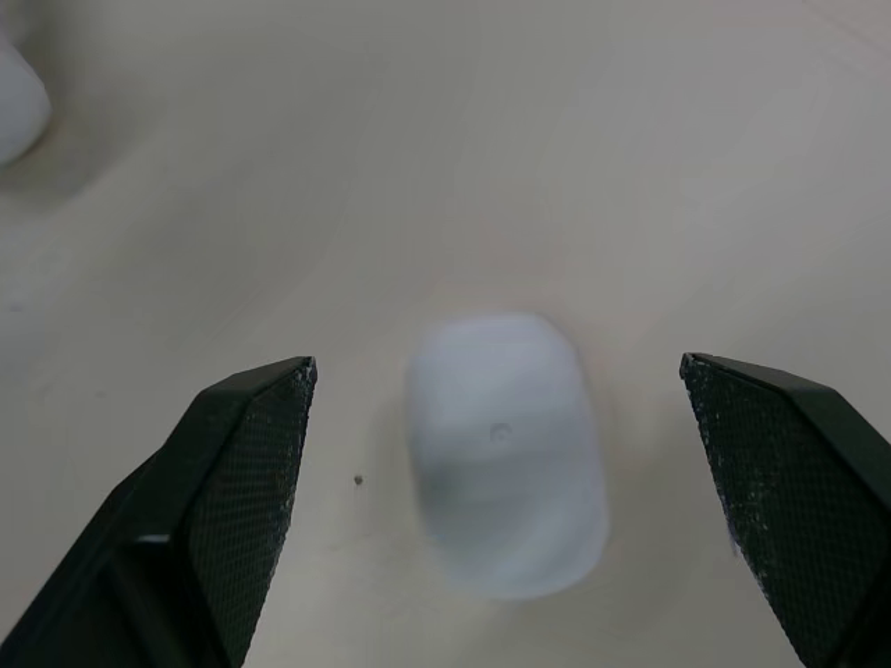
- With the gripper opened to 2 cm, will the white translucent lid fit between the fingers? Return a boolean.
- False
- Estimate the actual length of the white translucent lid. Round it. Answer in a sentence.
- It comes to about 6 cm.
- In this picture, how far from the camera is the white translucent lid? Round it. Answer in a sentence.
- I'd estimate 12 cm.
